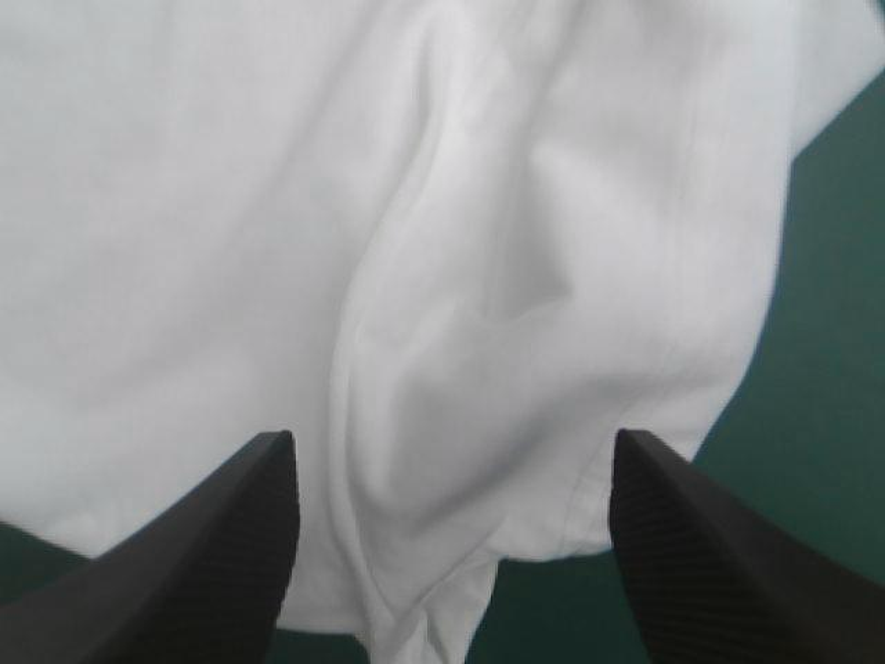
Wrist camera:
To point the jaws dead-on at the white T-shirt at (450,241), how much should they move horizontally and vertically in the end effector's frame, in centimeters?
right: 0.1, up: 2.3
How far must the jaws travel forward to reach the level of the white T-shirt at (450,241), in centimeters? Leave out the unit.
7.3
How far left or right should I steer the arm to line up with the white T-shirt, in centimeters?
right: 0.1
